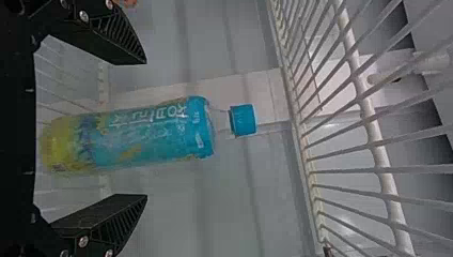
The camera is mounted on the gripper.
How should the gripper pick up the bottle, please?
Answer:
Gently, around its labelled body.
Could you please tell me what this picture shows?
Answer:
A plastic bottle with a blue and yellow label lies on its side between white wire racks, with a black gripper's jaws at the left edge.
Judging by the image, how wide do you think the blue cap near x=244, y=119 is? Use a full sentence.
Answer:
To grasp the blue cap near x=244, y=119, the gripper must open about 27 millimetres.
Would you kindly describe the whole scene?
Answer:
A capped bottle with a colourful label is lying on a pale surface, with white wire racks on both sides. Two dark gripper jaws reach in from the left, one above and one below the bottle's level.
